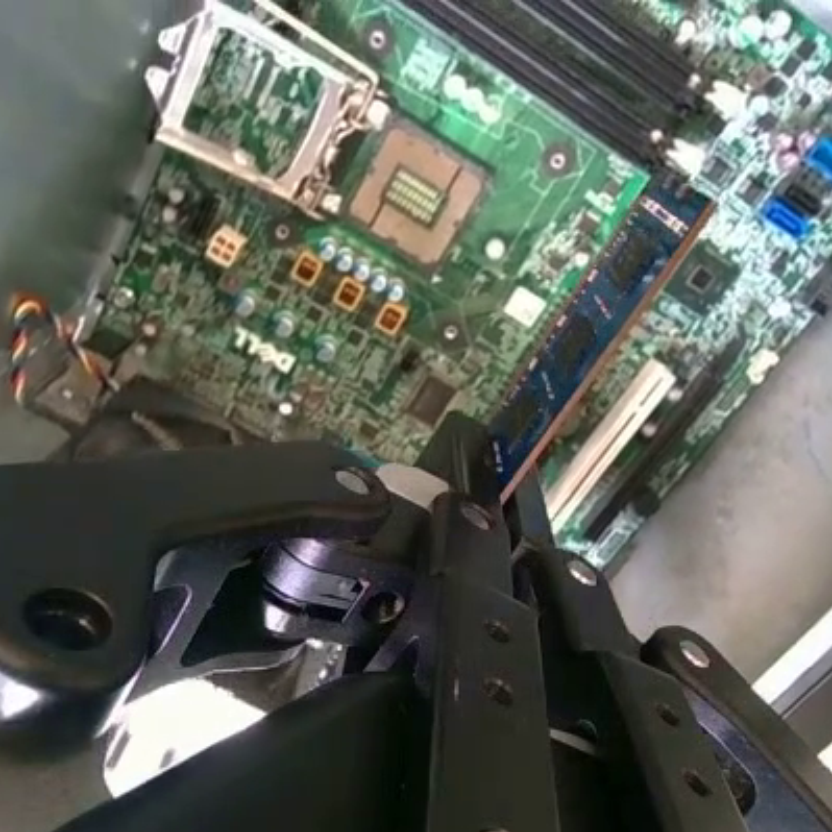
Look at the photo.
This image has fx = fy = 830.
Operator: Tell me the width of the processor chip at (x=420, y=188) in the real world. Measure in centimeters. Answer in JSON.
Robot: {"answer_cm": 3.9}
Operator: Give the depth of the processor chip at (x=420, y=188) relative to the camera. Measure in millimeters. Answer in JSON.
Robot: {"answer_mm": 305}
